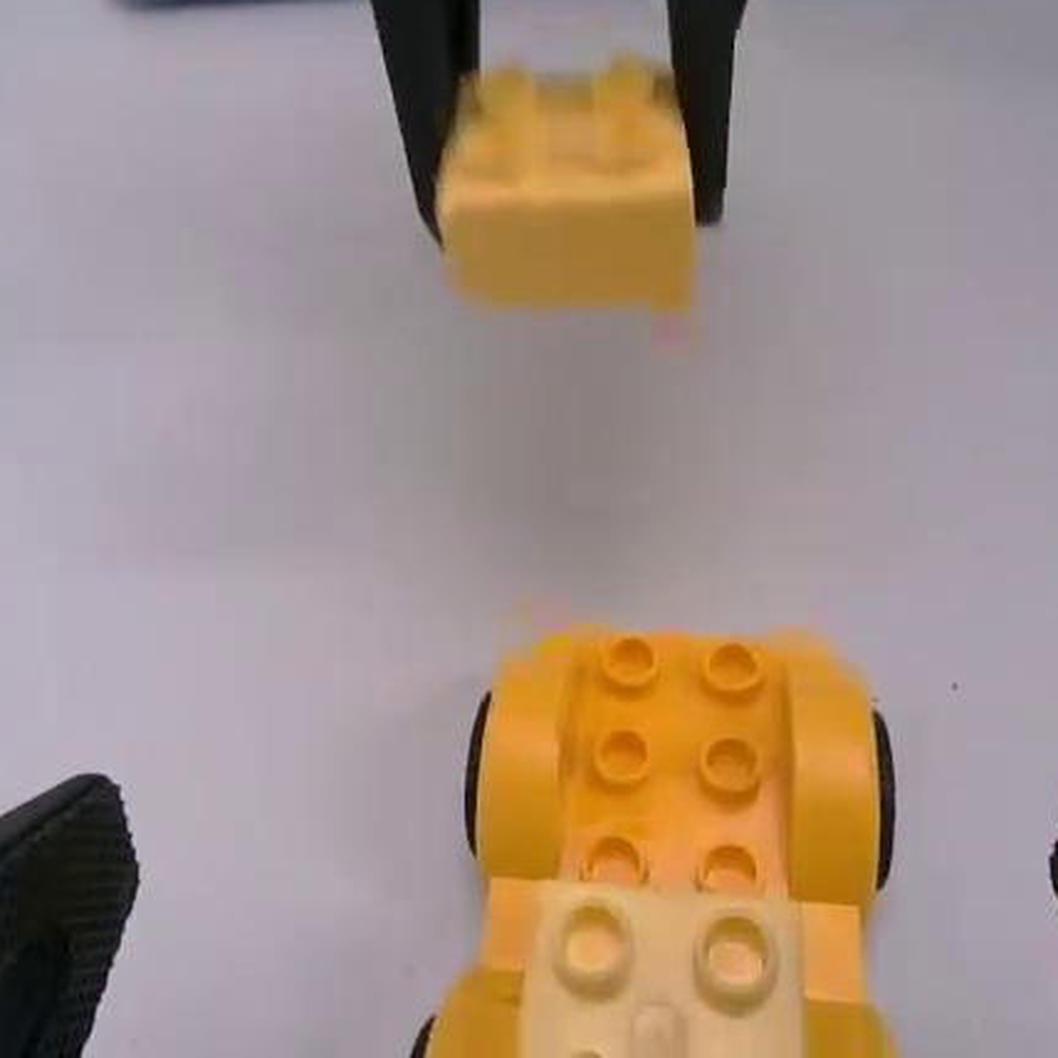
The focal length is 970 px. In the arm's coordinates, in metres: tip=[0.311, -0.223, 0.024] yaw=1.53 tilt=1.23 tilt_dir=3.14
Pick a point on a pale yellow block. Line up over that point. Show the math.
Pale yellow block: pixel (663, 987)
Where the gripper would land: (624, 917)
Error right in the image ≈ 0.004 m
Error up in the image ≈ -0.008 m
Image right, in the arm's axes = (cos(yaw), sin(yaw)) = (cos(1.53), sin(1.53)) = (0.041, 0.999)
Image up, in the arm's axes = (-sin(yaw), cos(yaw)) = (-0.999, 0.041)
Move = error right · image right + error up · image up = 0.004 · (0.041, 0.999) + (-0.008) · (-0.999, 0.041) = (0.008, 0.004) m
Goal = tip + move = (0.311, -0.223) + (0.008, 0.004) = (0.319, -0.219) m
Distance to move = √(0.008² + 0.004²) = 0.009 m
Lined up already (within 0.02 m)? 0.009 < 0.02, so yes
